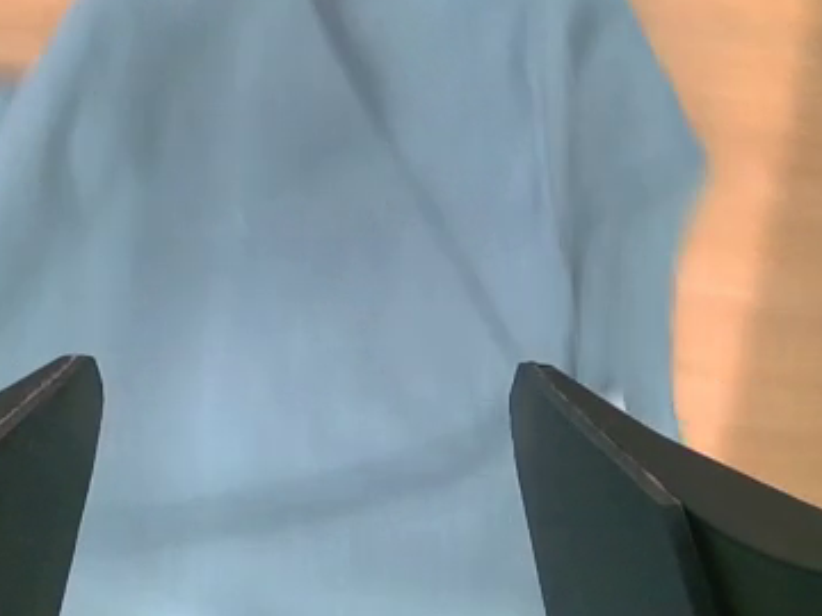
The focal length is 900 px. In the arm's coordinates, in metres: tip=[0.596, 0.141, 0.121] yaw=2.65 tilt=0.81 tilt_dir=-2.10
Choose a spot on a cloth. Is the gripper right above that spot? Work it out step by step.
Cloth: at (309, 206)
Spot straight below the gripper: (292, 317)
Gap right in the picture: about 0.005 m
Gap up in the picture: about 0.030 m
Picture right, in the arm's axes = (cos(yaw), sin(yaw)) = (cos(2.65), sin(2.65)) = (-0.882, 0.472)
Picture up, in the arm's axes = (-sin(yaw), cos(yaw)) = (-0.472, -0.882)
Move = gap right * picture right + gap up * picture up = 0.005 * (-0.882, 0.472) + 0.030 * (-0.472, -0.882) = (-0.019, -0.024) m
Goal = tip + move = (0.596, 0.141) + (-0.019, -0.024) = (0.577, 0.117) m
Length of the move = sqrt((-0.019)^2 + (-0.024)^2) = 0.031 m
Lined up (within 0.02 m)? 0.031 >= 0.02, so no
